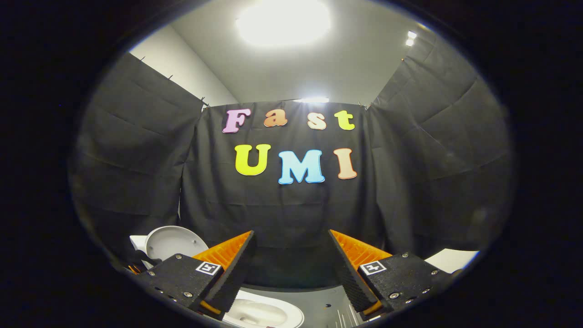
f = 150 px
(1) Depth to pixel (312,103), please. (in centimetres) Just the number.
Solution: 149.8
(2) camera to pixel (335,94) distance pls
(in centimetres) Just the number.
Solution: 288.4
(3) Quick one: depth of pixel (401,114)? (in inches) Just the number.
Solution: 31.4
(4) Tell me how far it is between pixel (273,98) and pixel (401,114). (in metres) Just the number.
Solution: 3.115
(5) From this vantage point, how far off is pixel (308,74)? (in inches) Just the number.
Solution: 92.5
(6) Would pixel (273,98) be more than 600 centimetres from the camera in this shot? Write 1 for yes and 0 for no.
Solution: 0
